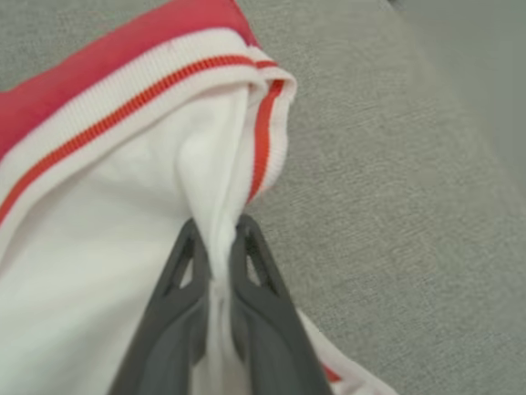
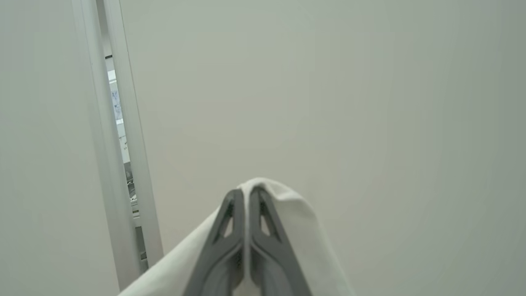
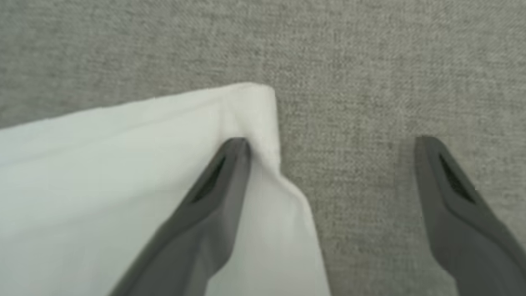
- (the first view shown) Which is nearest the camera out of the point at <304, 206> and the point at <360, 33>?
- The nearer one is the point at <304, 206>.
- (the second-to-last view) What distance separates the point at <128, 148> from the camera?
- Around 49.1 cm.
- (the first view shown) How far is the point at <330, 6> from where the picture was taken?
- 27.0 cm or so.
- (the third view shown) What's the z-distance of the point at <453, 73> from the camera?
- That's 10.7 cm.
